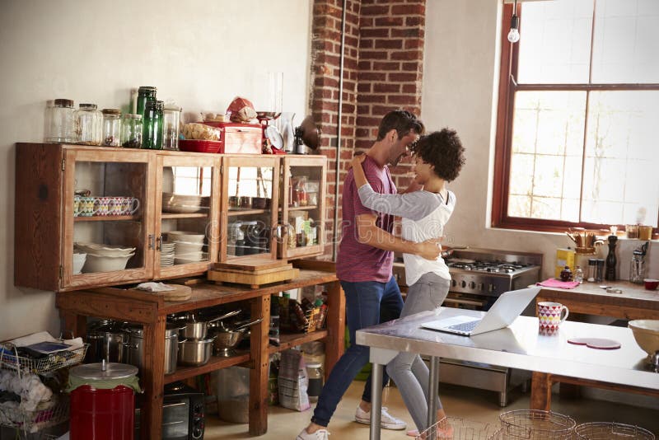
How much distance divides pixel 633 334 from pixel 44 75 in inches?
115

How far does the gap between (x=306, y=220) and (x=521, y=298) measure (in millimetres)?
2309

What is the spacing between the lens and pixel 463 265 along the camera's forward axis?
18.7 ft

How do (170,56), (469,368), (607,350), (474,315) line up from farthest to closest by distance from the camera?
(469,368)
(170,56)
(474,315)
(607,350)

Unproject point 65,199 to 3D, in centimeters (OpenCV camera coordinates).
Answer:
(-120, -9, 358)

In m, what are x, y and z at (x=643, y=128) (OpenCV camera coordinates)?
(2.26, -0.66, 5.68)

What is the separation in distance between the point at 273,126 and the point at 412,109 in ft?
5.07

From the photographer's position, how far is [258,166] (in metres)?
4.73

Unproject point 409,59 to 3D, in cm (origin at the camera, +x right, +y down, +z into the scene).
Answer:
(63, -125, 619)

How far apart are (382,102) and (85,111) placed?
2915mm

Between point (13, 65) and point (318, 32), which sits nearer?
point (13, 65)

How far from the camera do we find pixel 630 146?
5.72m

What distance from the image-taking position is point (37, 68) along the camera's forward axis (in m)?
3.78

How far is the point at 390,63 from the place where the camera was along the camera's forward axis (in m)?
6.23

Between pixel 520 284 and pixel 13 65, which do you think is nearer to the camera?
pixel 13 65

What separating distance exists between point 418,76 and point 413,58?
0.14 metres

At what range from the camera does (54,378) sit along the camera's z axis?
3721 millimetres

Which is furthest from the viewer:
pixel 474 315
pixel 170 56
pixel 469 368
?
pixel 469 368

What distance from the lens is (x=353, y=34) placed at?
6199 millimetres

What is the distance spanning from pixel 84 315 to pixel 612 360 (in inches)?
99.7

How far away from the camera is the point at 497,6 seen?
5949 mm

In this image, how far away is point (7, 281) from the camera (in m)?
3.74

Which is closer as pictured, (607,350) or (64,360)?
(607,350)
